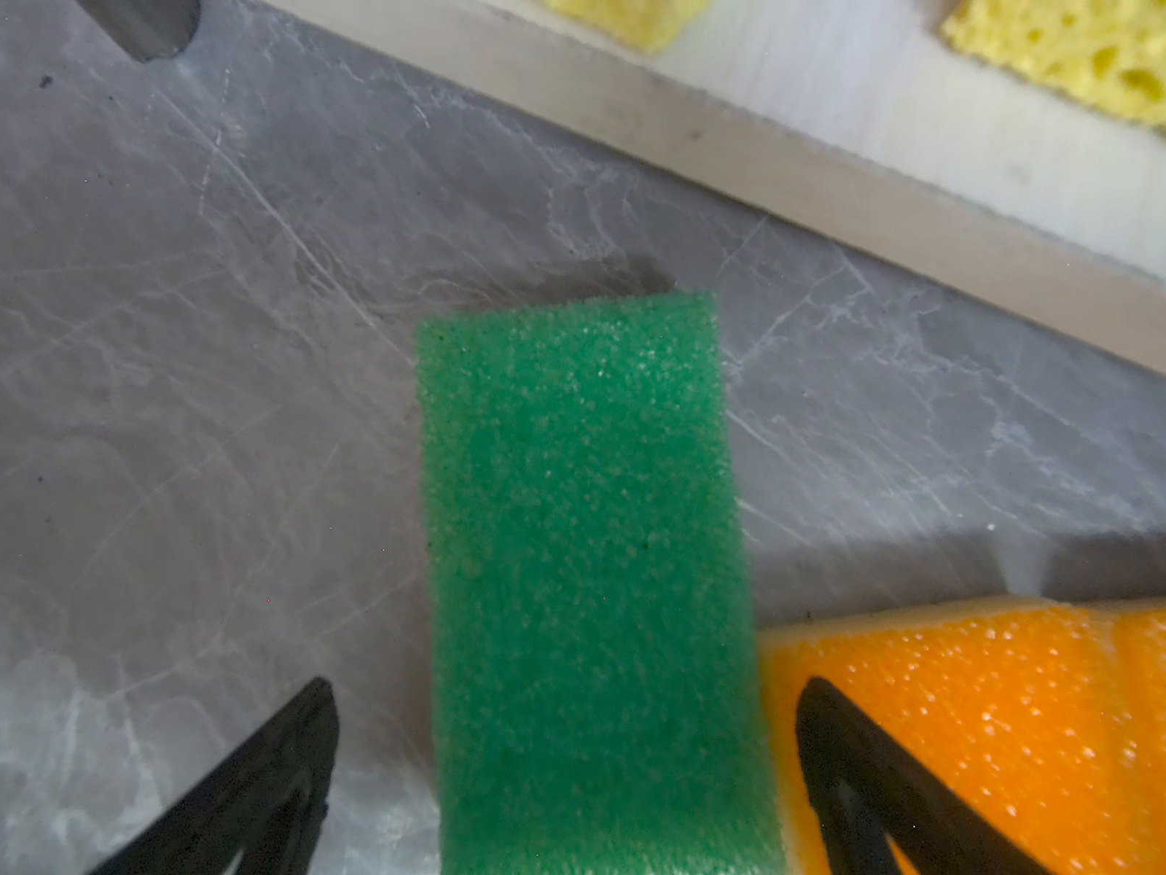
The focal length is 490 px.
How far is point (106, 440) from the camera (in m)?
0.123
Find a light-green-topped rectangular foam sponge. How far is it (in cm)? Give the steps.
Position in the image: (603, 767)
Endpoints: (434, 601), (746, 583)
Size in the image = sqrt((746 - 434)^2 + (601 - 583)^2) = 313 px
True size: about 6.7 cm
Distance = focal length * true size / size in the image = 490 * 6.7 / 313 = 10.5 cm
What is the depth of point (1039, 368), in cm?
13.0
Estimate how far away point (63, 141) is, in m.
0.133
